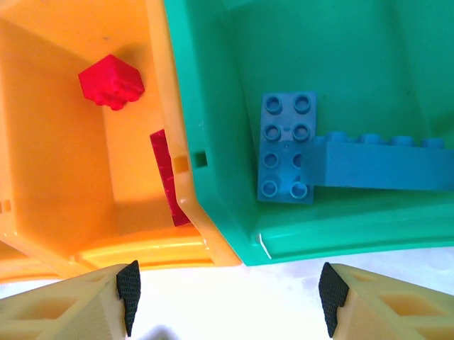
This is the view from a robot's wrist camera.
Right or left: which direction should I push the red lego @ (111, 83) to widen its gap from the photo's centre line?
left
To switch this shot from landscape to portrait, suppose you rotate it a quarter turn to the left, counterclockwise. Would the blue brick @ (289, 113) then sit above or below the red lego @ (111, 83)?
above
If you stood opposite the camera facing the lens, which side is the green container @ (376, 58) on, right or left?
left
